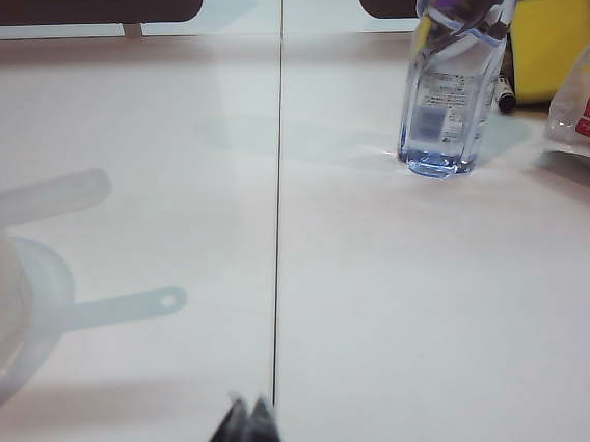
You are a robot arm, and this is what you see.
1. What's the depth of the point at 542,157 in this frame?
Approximately 38.7 cm
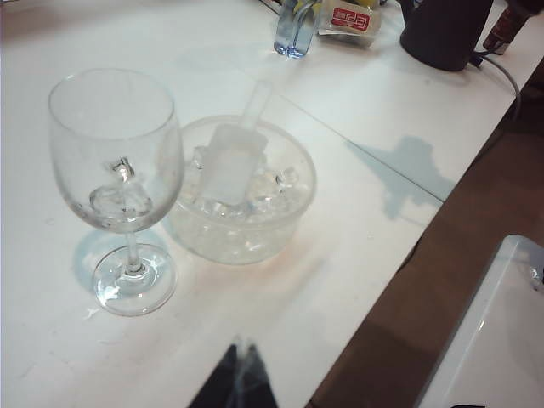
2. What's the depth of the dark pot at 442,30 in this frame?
Approximately 73.4 cm
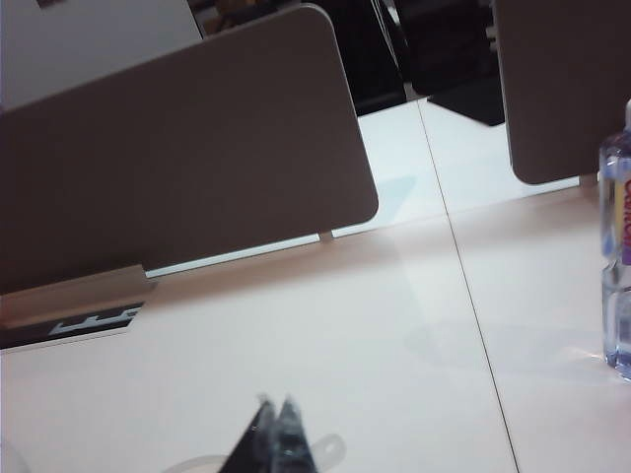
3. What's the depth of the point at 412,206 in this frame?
Approximately 76.5 cm
